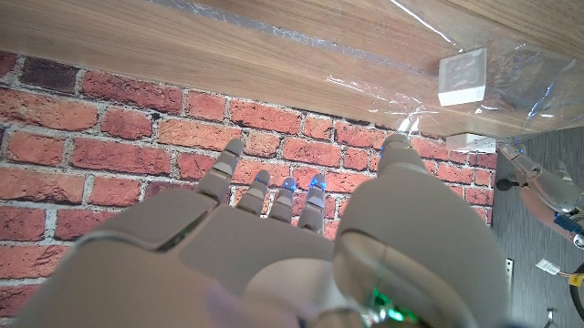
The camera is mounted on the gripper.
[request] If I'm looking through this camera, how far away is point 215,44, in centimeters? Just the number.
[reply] 32
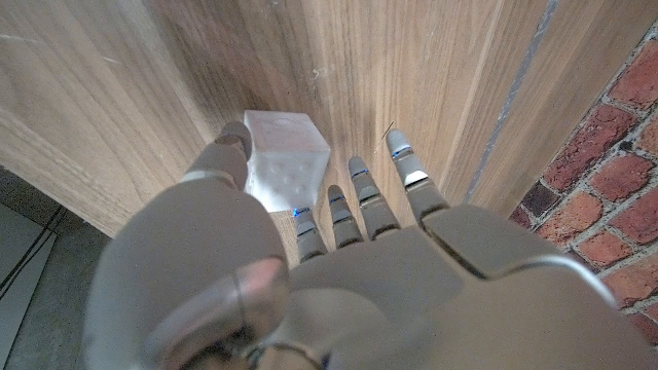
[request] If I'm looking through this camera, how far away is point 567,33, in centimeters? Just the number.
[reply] 27
